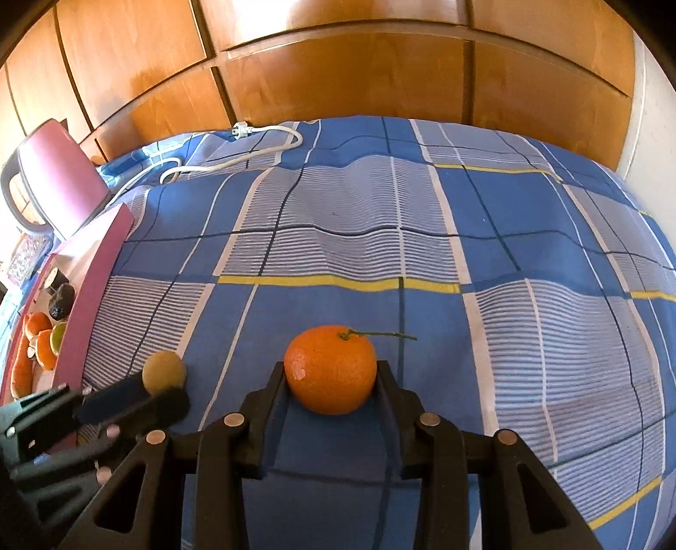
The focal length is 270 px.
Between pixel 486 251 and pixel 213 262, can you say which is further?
pixel 213 262

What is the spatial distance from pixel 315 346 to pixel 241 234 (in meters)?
0.141

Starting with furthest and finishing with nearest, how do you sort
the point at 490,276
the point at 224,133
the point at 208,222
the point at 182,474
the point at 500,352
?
the point at 224,133
the point at 208,222
the point at 490,276
the point at 500,352
the point at 182,474

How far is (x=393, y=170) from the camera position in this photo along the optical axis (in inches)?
9.01

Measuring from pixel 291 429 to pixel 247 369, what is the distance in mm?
42

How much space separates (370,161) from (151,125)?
46.5 centimetres

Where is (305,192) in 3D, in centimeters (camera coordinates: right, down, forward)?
(-2.8, -7.5, 23.2)

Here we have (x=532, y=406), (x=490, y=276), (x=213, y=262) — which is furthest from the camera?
(x=213, y=262)

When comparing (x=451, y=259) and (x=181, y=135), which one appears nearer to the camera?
(x=451, y=259)

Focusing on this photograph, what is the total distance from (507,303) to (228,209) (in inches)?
9.24

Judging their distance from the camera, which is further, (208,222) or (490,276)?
(208,222)

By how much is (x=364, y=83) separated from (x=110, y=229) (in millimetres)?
389

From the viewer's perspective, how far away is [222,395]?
4.69 inches

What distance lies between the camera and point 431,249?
6.57 inches

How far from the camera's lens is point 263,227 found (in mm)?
208

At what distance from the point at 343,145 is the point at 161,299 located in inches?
9.66

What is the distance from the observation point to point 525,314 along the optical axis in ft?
0.417

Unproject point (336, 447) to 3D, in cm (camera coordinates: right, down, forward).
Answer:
(0.0, 7.2, 9.6)

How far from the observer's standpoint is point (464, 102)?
0.321m

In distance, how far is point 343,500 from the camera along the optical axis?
0.258 ft

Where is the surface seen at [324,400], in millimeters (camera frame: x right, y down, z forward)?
(-5, 47, 93)

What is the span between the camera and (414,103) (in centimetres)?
34.0

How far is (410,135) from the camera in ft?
0.947
